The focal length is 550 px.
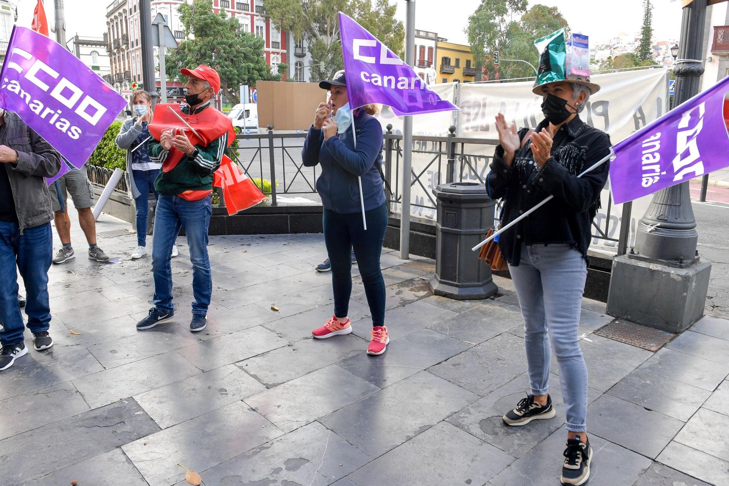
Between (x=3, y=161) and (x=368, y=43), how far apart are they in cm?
253

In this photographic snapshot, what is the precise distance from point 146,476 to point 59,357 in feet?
5.84

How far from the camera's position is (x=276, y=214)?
796 cm

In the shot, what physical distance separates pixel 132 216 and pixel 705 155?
25.5 ft

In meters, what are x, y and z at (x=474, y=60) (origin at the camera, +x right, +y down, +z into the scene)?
(13.07, -21.73, 65.70)

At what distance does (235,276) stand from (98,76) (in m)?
2.76

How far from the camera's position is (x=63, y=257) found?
654cm

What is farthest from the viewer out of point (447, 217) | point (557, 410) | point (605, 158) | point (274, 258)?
point (274, 258)

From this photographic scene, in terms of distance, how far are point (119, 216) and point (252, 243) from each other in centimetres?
346

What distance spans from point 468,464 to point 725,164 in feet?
6.59

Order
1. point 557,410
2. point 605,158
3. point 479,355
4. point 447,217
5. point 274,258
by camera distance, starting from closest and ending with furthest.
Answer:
point 605,158
point 557,410
point 479,355
point 447,217
point 274,258

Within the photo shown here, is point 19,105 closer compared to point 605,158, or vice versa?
point 605,158

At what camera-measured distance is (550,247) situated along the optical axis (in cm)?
263

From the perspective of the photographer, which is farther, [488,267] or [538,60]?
[488,267]

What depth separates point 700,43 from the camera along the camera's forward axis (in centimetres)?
437

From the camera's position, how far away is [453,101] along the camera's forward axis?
690 cm

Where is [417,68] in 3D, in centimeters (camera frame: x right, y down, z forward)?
(711, -2337, 7381)

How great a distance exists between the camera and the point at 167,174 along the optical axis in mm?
4217

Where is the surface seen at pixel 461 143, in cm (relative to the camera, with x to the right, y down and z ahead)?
(112, -115, 637)

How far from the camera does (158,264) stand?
4468mm

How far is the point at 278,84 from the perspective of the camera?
924 centimetres

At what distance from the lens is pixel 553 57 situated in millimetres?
2536

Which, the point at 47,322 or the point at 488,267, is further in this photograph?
the point at 488,267
